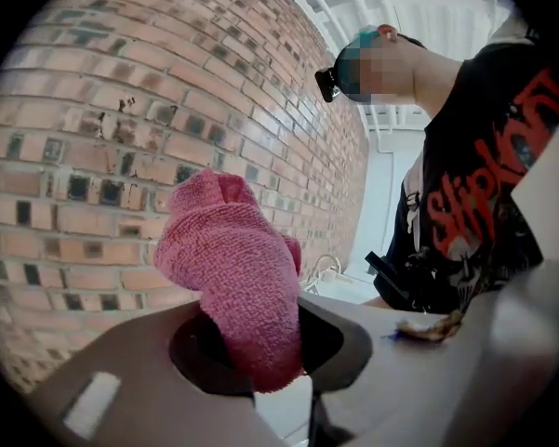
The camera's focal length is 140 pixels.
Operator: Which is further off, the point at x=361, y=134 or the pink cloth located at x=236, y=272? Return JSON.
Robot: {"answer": "point at x=361, y=134"}
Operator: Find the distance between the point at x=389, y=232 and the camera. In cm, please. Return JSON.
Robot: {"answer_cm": 156.0}
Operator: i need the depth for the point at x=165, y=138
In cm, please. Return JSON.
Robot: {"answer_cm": 21.3}
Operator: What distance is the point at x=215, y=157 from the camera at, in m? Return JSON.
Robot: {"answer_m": 0.307}
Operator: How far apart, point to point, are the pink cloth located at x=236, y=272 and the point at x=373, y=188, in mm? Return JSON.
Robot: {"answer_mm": 2207}
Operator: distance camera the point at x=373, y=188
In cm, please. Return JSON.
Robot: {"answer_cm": 172.9}
